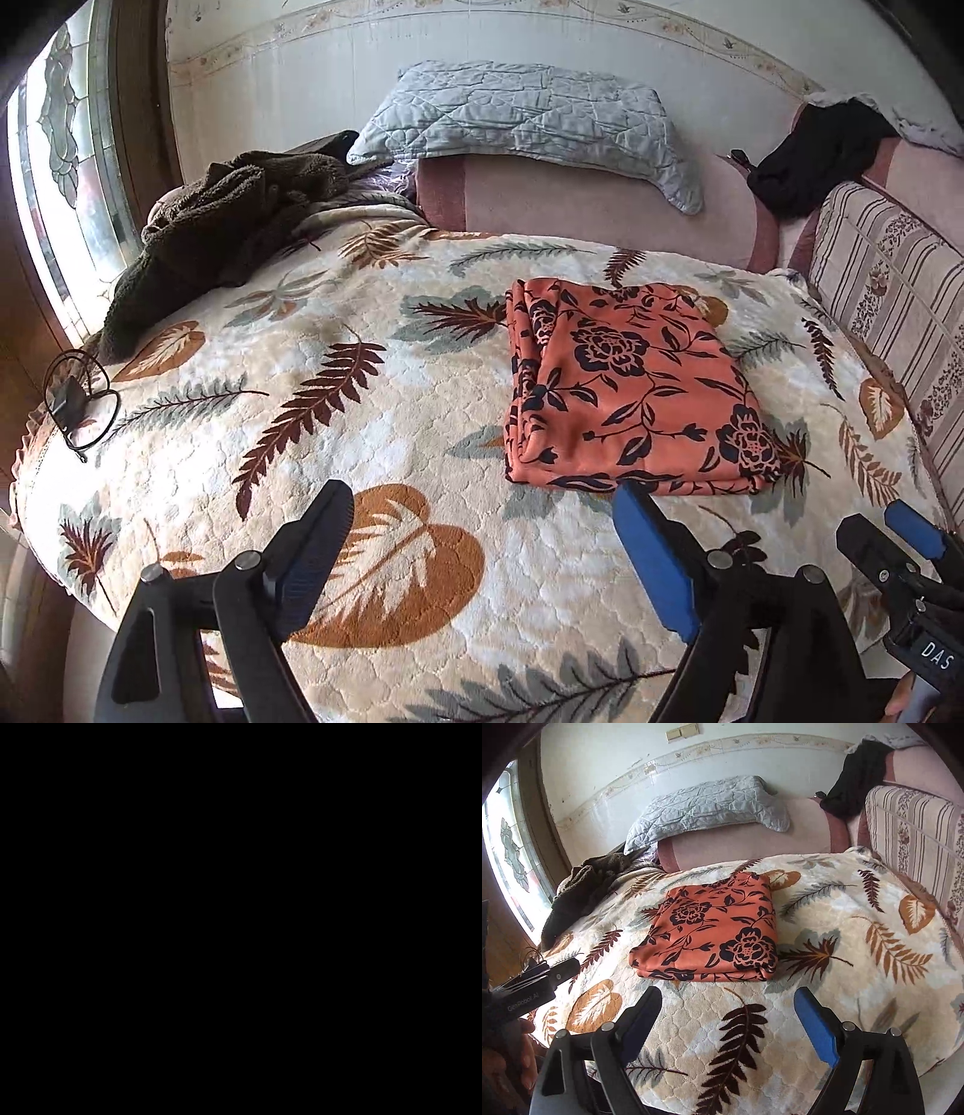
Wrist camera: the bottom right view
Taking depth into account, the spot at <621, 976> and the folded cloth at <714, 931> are 0.207 metres apart.
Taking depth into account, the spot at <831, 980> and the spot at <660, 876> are 0.674 metres apart.
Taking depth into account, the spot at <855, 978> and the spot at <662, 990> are 0.299 metres apart.
